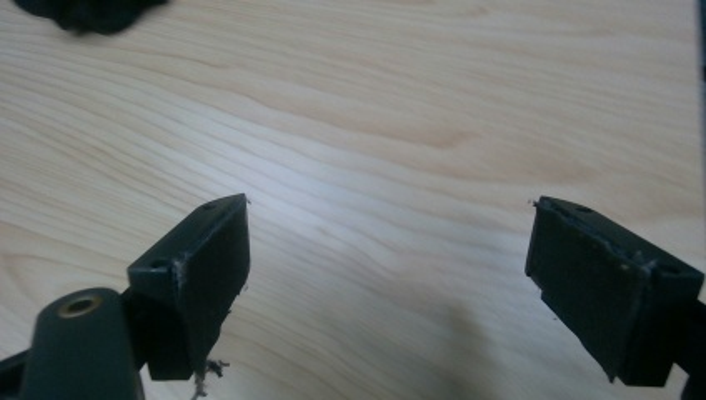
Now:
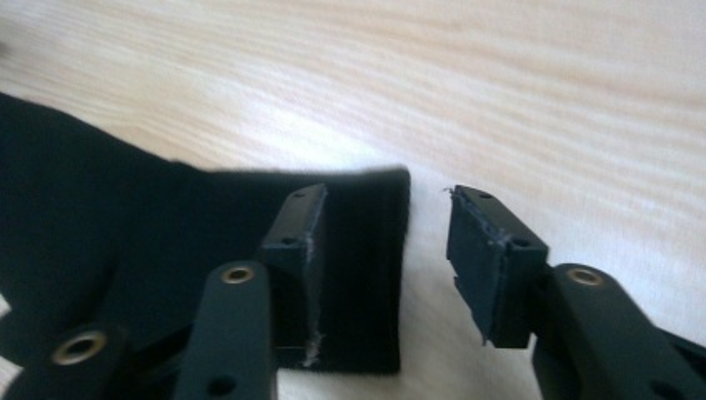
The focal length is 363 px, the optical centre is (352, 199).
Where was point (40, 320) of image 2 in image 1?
out of view
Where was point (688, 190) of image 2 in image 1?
[367, 214]
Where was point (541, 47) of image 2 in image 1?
[290, 85]
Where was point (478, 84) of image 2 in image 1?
[224, 119]
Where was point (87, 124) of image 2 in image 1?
out of view
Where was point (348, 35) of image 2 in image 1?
[126, 74]
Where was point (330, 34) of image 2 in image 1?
[110, 73]
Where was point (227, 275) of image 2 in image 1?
on the gripper
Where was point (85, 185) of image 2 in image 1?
out of view
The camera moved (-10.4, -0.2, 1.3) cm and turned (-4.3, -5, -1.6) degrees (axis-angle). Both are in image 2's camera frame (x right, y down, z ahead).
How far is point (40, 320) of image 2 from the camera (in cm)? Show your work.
Match in image 1: out of view, so can't triangulate
Depth by eye ≈ 13.5 cm
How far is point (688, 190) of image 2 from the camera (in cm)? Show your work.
Match in image 1: (367, 214)
Lens distortion: small
With the camera's turn undone = (367, 214) rotated by (4.3, 5, 1.6) degrees = (399, 188)
Disparity in x = 399 - 688 = -289 px
Pixels from centre = 399 - 352 = 47 px
Depth = (focal length · move right - pixels from centre · move ahead) / disparity = (363 · (-10.4) - 47 · 1.3) / (-289) = (-3775.2 - 61.1) / (-289) = -3836.3 / (-289) = 13.3 cm
